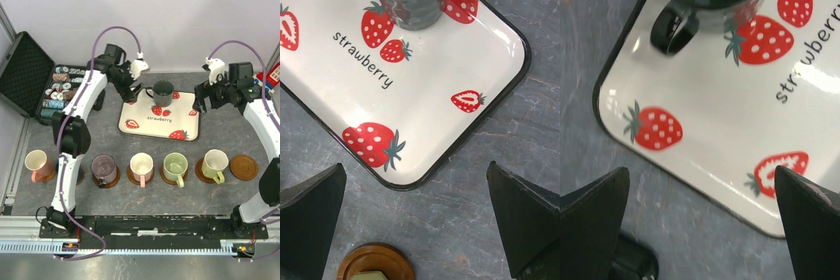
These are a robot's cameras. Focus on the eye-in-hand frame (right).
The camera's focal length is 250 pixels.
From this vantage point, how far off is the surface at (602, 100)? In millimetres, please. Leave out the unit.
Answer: 256
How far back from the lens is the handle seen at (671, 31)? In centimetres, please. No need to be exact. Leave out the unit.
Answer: 18
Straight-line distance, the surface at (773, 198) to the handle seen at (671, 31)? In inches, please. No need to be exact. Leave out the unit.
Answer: 8
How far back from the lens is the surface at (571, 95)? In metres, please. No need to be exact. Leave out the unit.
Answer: 0.27
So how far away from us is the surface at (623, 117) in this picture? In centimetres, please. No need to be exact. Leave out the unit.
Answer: 27
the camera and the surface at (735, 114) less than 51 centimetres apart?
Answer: yes
